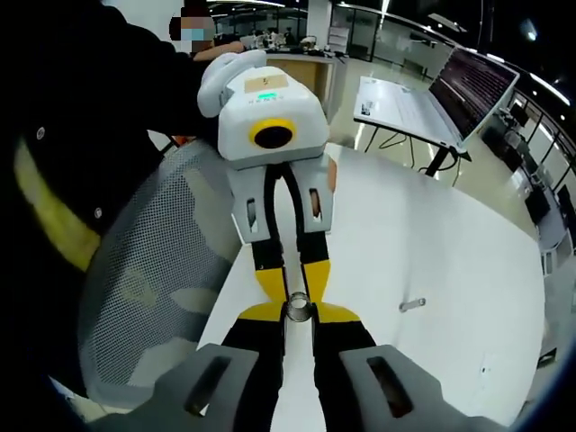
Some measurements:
Find the distance between the spot at 408,289 and the camera. [centimetres] -> ~27.1 cm
Say the depth of the spot at 300,113. [centimetres] -> ~8.9 cm
Not the pixel distance, the real one: how far is the spot at 337,205 from the spot at 175,173 in centimetres? -> ~28.3 cm
